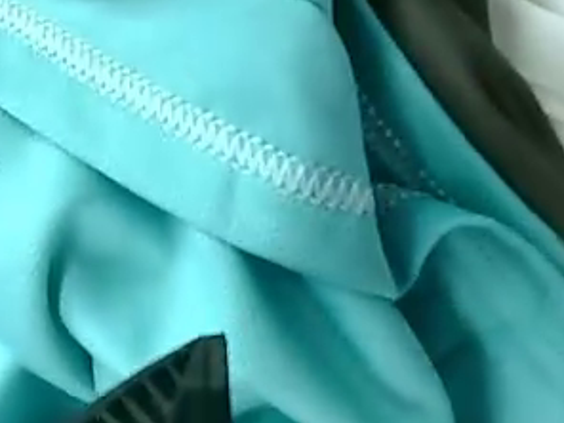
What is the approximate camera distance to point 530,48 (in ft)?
0.559

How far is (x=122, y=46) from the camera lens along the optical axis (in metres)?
0.146

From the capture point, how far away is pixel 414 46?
0.156 meters

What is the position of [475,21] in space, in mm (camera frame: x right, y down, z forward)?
(37, -36, 165)

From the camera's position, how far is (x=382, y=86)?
159 mm

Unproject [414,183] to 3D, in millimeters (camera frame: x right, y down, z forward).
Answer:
(25, -5, 163)

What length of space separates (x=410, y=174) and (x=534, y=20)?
0.133ft

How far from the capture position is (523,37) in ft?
0.560

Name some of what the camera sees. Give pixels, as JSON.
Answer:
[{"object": "teal shirt", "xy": [149, 176]}]

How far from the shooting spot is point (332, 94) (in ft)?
0.460

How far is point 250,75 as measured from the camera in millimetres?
139

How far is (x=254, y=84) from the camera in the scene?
139 mm
